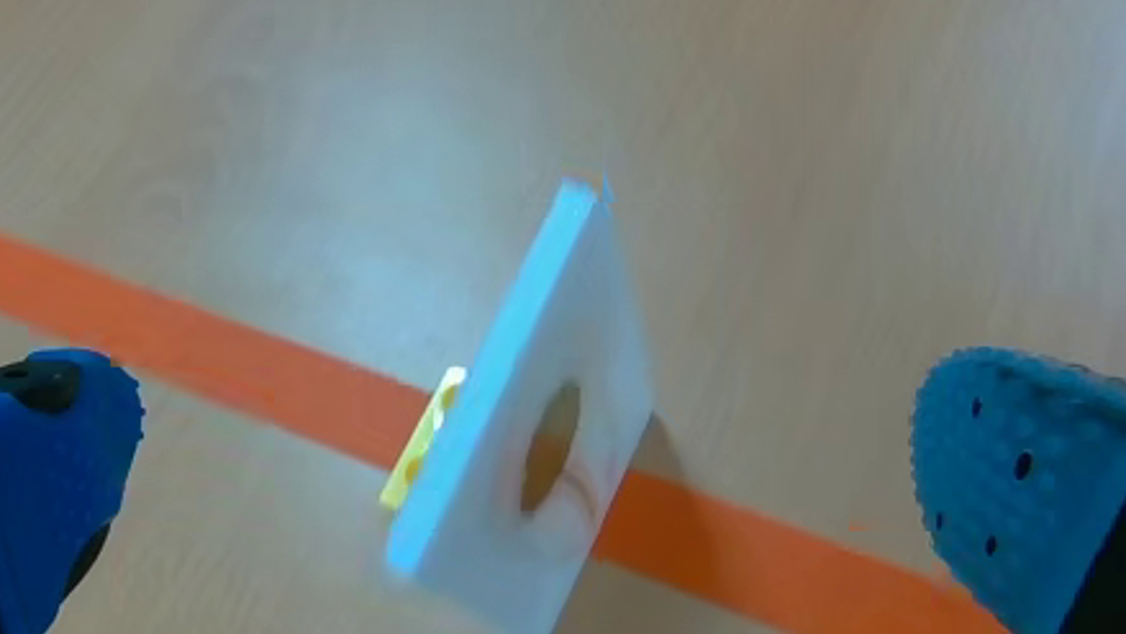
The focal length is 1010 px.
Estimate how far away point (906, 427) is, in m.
0.194
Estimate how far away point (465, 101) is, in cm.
24.4
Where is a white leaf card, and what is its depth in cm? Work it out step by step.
Position in the image: (529, 429)
Edge pixels: (459, 600), (625, 268)
Apparent span = √((625 - 459)² + (600 - 268)²) = 371 px
True span ≈ 5.5 cm
Depth = focal length × true span / apparent span = 1010 × 5.5 / 371 = 15.0 cm
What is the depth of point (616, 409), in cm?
17.6
